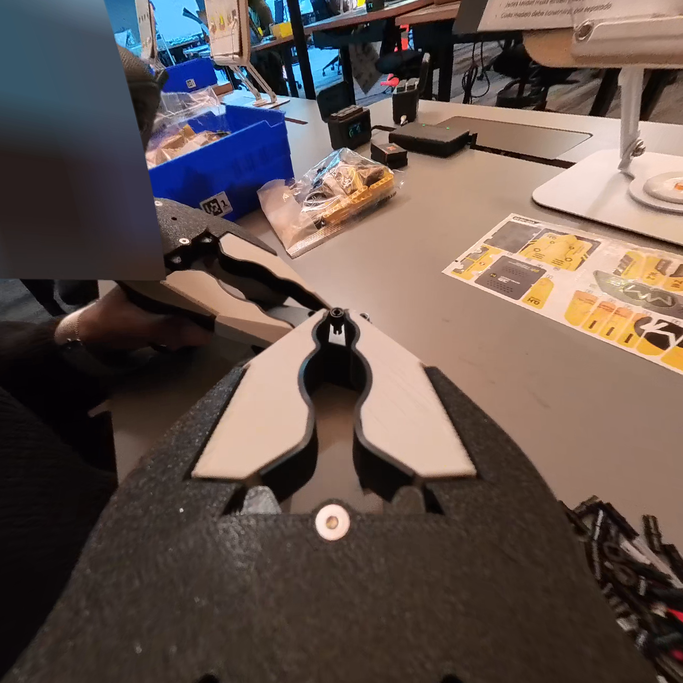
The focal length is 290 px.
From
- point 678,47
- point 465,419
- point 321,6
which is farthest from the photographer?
point 321,6

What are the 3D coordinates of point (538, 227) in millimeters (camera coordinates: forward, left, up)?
(306, -210, 122)

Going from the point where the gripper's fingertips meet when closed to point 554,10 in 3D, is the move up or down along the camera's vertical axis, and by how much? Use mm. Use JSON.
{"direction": "up", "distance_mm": 267}

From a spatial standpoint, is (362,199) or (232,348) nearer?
(232,348)

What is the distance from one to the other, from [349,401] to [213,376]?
0.418 feet

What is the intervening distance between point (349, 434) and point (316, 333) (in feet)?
0.360

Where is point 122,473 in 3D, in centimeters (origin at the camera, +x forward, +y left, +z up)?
(21.2, 16.2, -9.8)

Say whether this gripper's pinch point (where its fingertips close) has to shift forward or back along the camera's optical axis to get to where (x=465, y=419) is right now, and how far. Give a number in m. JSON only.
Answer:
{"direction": "back", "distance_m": 0.075}

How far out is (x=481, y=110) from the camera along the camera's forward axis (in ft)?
1.837

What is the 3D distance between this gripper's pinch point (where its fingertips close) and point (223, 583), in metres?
0.121

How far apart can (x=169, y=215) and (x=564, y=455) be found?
0.298 m

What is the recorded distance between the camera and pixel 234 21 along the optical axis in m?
0.883

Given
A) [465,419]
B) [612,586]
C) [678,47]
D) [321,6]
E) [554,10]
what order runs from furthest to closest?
1. [321,6]
2. [554,10]
3. [678,47]
4. [612,586]
5. [465,419]

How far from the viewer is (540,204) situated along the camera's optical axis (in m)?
0.326

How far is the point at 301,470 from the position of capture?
0.233 feet

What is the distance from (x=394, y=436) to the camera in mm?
73

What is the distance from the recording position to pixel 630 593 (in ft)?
0.414

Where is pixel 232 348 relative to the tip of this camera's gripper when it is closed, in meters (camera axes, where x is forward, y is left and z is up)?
(0.122, 0.104, -0.021)

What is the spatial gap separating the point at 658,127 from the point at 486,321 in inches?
17.37

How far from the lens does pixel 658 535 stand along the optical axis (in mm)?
137

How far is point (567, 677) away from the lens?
0.121ft

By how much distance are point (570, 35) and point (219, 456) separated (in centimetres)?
40.1

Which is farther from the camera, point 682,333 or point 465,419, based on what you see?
point 682,333

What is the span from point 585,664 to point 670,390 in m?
0.227

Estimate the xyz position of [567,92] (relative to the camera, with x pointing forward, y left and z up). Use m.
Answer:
(2.418, -1.907, 2.102)

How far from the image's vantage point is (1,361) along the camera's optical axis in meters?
0.218

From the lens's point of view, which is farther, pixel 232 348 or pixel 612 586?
pixel 232 348
